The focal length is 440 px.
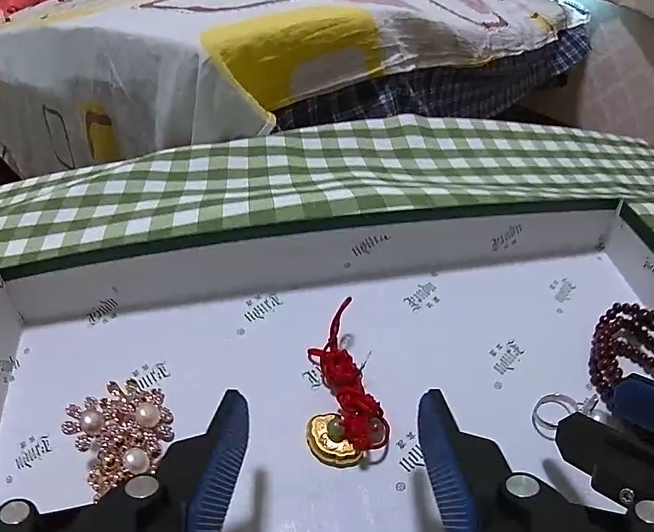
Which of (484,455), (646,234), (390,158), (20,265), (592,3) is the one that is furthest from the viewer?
(592,3)

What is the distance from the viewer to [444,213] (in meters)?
0.200

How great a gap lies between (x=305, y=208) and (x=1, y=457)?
0.634ft

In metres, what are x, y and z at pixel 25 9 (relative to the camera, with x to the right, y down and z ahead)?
(-1.157, -1.007, 1.202)

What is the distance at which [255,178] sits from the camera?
0.304m

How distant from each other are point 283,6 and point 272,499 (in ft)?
1.595

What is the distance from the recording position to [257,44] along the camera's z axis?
35.6cm

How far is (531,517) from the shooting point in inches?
2.50

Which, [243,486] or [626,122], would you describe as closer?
[243,486]

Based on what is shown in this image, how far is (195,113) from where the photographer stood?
1.163 feet

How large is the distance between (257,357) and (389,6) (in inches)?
19.32

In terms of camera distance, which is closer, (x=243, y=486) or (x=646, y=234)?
(x=243, y=486)

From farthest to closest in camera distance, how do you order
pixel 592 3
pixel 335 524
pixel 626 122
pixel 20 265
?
1. pixel 626 122
2. pixel 592 3
3. pixel 20 265
4. pixel 335 524

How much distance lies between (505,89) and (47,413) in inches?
38.47

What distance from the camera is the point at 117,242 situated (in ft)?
0.753

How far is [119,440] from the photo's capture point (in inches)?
5.29

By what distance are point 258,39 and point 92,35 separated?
9.24 inches

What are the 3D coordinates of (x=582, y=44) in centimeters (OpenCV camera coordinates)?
(80.6, -71.9, 111.8)

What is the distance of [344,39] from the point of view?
42.2 centimetres

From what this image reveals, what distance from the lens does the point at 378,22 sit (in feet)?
1.478

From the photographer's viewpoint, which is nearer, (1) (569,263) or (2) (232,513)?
(2) (232,513)

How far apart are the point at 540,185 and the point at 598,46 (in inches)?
54.44

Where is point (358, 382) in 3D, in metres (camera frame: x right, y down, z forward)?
(0.011, 0.043, 0.159)
